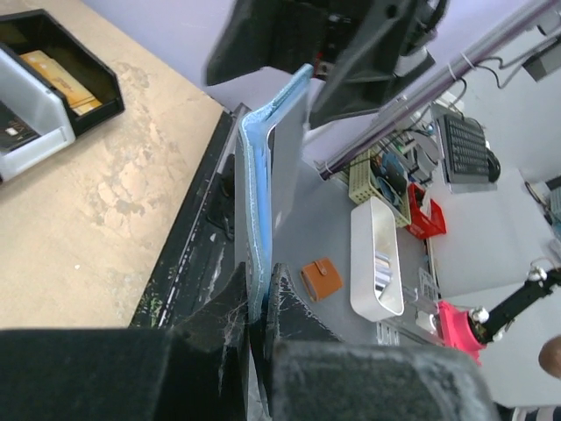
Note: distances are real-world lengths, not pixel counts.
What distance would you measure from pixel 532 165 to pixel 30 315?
3415mm

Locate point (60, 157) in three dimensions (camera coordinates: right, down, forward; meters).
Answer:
(-0.350, -0.087, 0.526)

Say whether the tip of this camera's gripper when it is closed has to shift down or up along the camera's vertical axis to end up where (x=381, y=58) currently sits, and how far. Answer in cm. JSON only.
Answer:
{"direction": "up", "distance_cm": 12.8}

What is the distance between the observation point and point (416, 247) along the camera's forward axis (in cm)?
317.9

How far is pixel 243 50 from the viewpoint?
23.2cm

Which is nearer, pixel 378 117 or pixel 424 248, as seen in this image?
pixel 378 117

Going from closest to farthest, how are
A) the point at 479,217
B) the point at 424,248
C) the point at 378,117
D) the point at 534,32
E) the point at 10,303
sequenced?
the point at 10,303 → the point at 534,32 → the point at 378,117 → the point at 479,217 → the point at 424,248

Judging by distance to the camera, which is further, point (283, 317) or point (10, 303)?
point (10, 303)

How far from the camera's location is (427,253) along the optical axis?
3268 mm

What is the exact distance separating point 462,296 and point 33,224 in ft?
10.090

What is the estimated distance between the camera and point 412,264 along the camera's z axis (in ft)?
9.705

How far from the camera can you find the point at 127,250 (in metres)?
0.528

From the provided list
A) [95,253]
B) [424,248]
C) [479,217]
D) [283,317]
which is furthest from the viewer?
[424,248]

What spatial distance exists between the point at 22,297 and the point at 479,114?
288.7cm

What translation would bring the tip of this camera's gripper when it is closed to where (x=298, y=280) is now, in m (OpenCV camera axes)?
(0.037, 0.118, 0.583)

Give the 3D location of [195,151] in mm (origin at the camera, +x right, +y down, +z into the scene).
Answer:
(-191, -132, 724)

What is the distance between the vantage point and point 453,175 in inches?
27.92

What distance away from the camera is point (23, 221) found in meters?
0.453

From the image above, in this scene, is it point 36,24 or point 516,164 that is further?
point 516,164

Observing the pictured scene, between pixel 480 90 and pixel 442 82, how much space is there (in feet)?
6.632

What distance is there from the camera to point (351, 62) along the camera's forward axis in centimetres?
19.3

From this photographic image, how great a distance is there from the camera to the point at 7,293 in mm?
406

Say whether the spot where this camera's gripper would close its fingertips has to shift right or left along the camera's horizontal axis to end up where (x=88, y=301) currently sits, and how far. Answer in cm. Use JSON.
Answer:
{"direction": "left", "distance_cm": 25.9}

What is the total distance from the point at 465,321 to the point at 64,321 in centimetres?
97.7

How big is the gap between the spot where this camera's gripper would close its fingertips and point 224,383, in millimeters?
97

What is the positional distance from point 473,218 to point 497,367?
1.358m

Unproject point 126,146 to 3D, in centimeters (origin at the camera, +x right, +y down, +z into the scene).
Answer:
(-28.8, -12.1, 61.6)
